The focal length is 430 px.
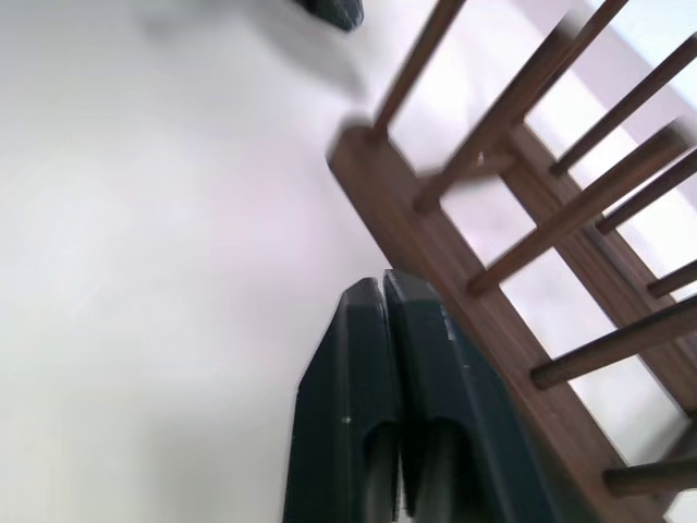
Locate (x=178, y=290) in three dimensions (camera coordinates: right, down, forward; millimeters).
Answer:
(-52, 9, 136)

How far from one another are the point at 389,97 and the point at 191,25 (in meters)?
0.11

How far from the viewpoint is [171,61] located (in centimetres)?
18.4

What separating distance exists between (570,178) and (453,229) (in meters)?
0.11

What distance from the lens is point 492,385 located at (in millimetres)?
65

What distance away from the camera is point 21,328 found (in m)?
0.11

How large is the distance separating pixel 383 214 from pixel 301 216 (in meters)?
0.03

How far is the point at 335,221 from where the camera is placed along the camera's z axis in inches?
7.03

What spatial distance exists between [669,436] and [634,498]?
0.06 meters

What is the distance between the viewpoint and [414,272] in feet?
0.56

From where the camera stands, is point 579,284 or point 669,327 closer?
point 669,327

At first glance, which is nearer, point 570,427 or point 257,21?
point 570,427

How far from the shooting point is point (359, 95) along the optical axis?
0.747 feet

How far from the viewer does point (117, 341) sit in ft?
0.40

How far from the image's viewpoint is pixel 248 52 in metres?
0.21

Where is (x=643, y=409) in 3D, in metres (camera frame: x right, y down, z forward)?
(0.134, 0.066, 0.191)

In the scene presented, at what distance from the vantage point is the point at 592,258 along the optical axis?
0.22m

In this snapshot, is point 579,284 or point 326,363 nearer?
point 326,363

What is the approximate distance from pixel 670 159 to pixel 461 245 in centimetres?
7.9

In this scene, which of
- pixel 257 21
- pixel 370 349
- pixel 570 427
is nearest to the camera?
pixel 370 349

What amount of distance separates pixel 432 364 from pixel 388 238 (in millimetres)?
115

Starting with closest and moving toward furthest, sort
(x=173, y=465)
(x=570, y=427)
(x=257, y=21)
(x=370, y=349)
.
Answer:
(x=370, y=349) → (x=173, y=465) → (x=570, y=427) → (x=257, y=21)

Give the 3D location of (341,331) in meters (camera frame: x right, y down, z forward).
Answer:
(0.000, 0.012, 0.072)
